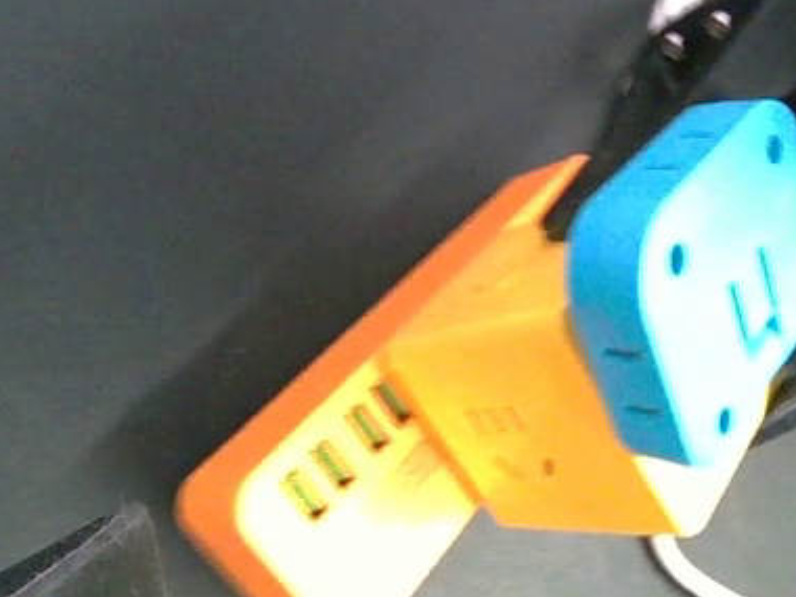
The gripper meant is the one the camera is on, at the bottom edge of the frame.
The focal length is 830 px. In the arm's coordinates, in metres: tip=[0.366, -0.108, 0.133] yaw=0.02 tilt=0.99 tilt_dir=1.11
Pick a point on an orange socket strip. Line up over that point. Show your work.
Orange socket strip: at (325, 510)
Where the gripper would land: (226, 592)
Error right in the picture: about 0.013 m
Error up in the picture: about 0.017 m
Picture right, in the arm's axes = (cos(yaw), sin(yaw)) = (cos(0.02), sin(0.02)) = (1.000, 0.020)
Picture up, in the arm's axes = (-sin(yaw), cos(yaw)) = (-0.020, 1.000)
Move = error right * picture right + error up * picture up = 0.013 * (1.000, 0.020) + 0.017 * (-0.020, 1.000) = (0.013, 0.017) m
New position = tip + move = (0.366, -0.108) + (0.013, 0.017) = (0.379, -0.091) m
Distance to move = sqrt(0.013^2 + 0.017^2) = 0.021 m
Lined up to begin with (within 0.02 m)? 0.021 >= 0.02, so no
